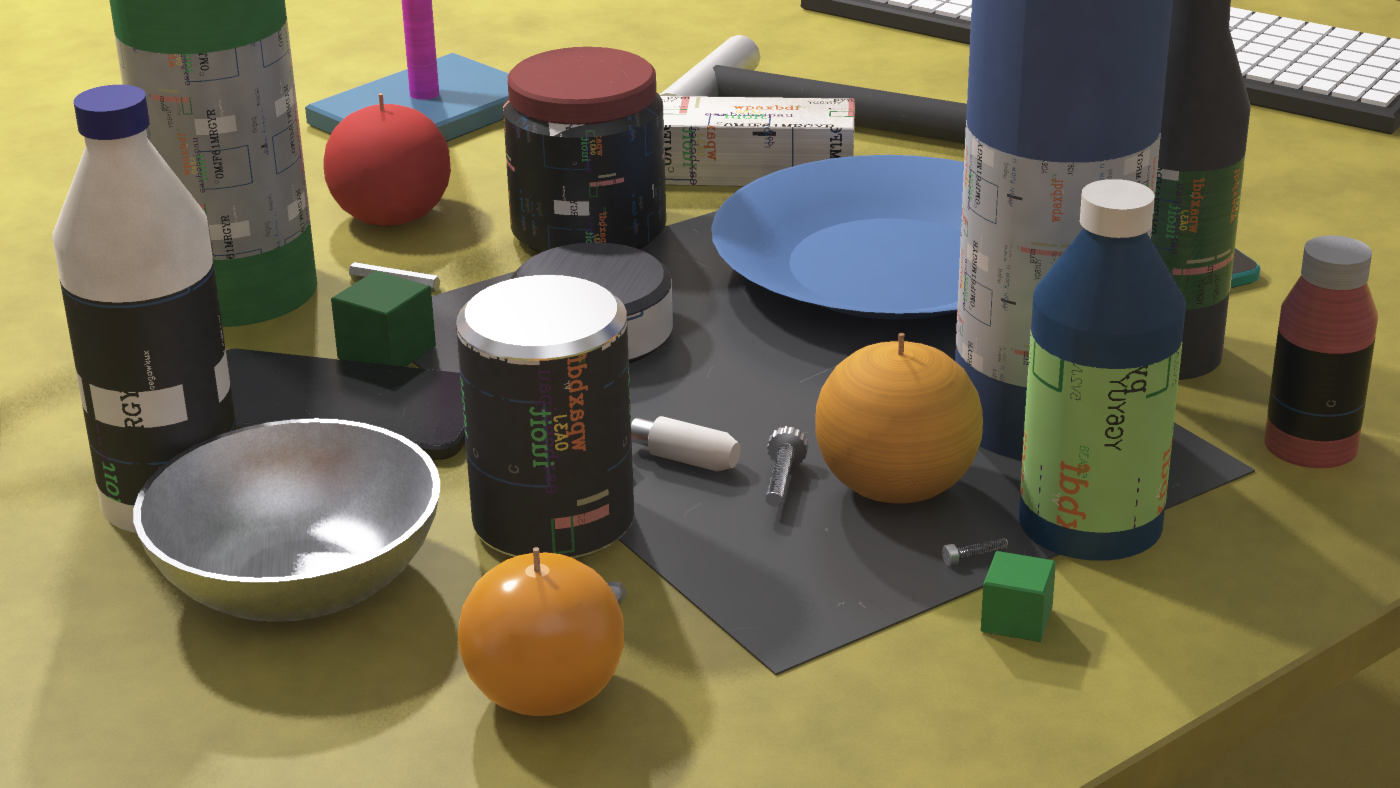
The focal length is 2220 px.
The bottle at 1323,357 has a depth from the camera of 102.0cm.
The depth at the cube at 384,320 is 112.3cm.
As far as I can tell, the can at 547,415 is 94.7cm from the camera.
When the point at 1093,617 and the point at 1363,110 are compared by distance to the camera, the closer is the point at 1093,617.
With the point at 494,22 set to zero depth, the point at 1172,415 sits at -62.2cm.
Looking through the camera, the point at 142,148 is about 95.2cm away.
